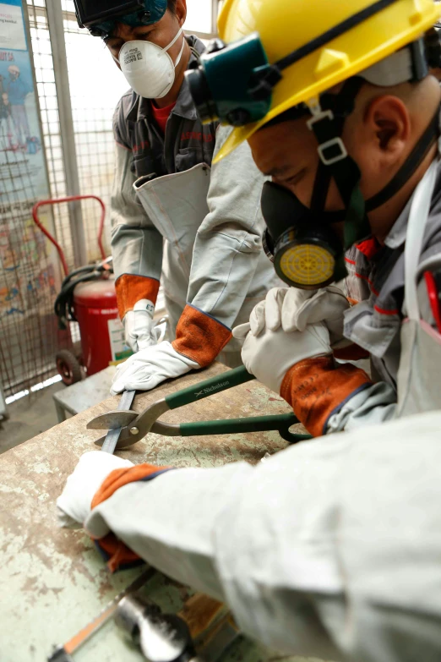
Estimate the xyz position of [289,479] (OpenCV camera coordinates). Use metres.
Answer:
(0.07, 0.15, 0.44)

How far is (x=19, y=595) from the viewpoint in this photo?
71cm

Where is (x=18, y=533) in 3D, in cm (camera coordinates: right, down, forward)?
(-39, 39, 82)

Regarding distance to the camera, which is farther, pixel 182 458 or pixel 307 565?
pixel 182 458

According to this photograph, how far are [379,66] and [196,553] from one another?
2.37 feet

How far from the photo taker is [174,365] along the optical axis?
130 centimetres

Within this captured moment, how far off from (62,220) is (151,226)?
1.29 m

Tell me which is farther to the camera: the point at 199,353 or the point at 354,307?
the point at 199,353

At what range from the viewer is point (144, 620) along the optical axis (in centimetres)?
63

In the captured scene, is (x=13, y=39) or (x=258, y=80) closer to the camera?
(x=258, y=80)

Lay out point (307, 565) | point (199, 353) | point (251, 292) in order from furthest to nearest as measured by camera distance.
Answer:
point (251, 292), point (199, 353), point (307, 565)

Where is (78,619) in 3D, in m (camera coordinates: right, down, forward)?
(-0.22, 0.46, 0.68)

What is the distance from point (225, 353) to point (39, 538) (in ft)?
3.51

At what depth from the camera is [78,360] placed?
2904 mm

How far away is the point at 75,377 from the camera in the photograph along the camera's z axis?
8.71 feet

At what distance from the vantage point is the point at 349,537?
0.37 metres

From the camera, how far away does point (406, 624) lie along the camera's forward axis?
341 mm

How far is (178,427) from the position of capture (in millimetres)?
1046

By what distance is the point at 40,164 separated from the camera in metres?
2.48

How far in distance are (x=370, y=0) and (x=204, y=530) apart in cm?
76

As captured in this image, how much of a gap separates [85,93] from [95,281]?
1.13m

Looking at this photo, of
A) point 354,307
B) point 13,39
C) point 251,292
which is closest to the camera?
point 354,307

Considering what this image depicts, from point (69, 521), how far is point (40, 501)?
0.14 m
